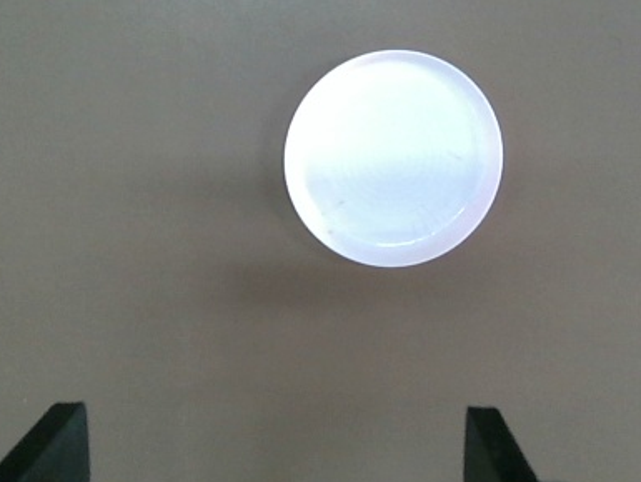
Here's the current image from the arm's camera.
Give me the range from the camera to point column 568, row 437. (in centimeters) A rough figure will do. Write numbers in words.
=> Sixty-four centimetres
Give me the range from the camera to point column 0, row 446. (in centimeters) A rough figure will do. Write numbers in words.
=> Sixty-three centimetres
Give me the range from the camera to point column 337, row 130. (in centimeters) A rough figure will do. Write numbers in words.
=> Fifty-five centimetres
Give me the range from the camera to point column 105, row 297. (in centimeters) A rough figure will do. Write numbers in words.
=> Fifty-nine centimetres
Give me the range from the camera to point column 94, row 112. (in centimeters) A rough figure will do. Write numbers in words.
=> Fifty-four centimetres
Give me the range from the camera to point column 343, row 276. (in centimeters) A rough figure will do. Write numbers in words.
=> Fifty-nine centimetres
